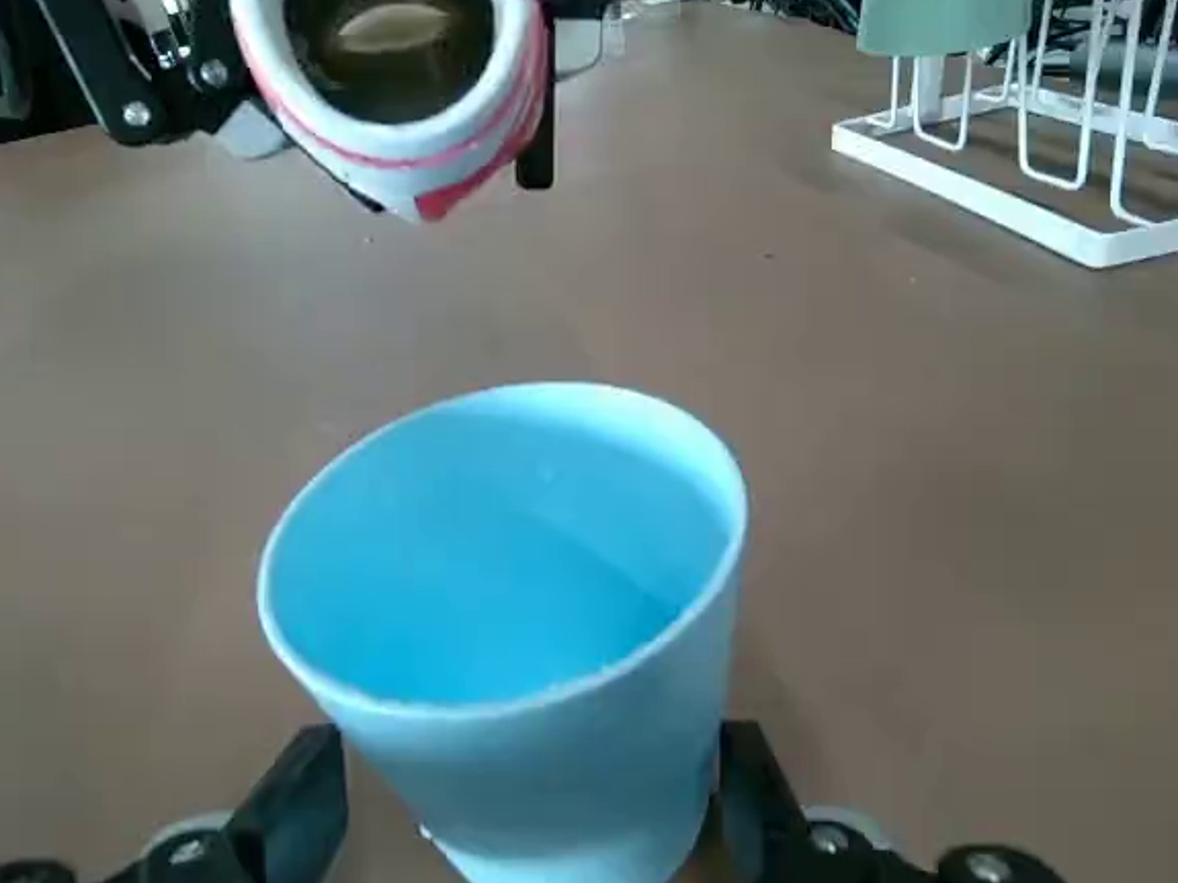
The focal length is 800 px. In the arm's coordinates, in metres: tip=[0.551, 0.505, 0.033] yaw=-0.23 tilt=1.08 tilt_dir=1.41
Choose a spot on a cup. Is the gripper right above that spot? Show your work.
Cup: at (519, 627)
Where the gripper would land: (559, 816)
Offset right in the picture ≈ -0.004 m
Offset up in the picture ≈ 0.024 m
Picture right, in the arm's axes = (cos(yaw), sin(yaw)) = (cos(-0.23), sin(-0.23)) = (0.974, -0.228)
Picture up, in the arm's axes = (-sin(yaw), cos(yaw)) = (0.228, 0.974)
Move = offset right × picture right + offset up × picture up = -0.004 × (0.974, -0.228) + 0.024 × (0.228, 0.974) = (0.002, 0.024) m
New position = tip + move = (0.551, 0.505) + (0.002, 0.024) = (0.553, 0.529) m
Length of the move = √(0.002² + 0.024²) = 0.024 m
Lined up (within 0.02 m)? 0.024 ≥ 0.02, so no
